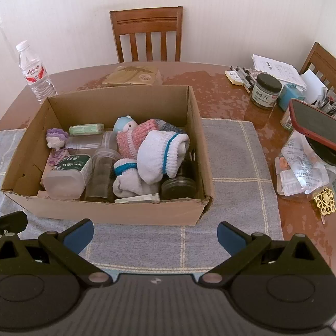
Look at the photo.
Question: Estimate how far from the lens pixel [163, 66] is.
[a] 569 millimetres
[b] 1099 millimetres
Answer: [a] 569 millimetres

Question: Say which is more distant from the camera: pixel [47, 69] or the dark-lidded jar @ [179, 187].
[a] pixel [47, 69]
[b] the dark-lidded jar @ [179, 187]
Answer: [a] pixel [47, 69]

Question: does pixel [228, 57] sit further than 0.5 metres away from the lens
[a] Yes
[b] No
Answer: [a] Yes

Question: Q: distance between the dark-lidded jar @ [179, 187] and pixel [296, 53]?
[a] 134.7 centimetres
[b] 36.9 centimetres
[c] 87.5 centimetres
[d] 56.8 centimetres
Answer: [a] 134.7 centimetres

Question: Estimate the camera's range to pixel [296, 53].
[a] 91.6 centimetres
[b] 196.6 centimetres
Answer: [a] 91.6 centimetres

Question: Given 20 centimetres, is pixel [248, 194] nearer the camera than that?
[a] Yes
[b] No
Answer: [b] No

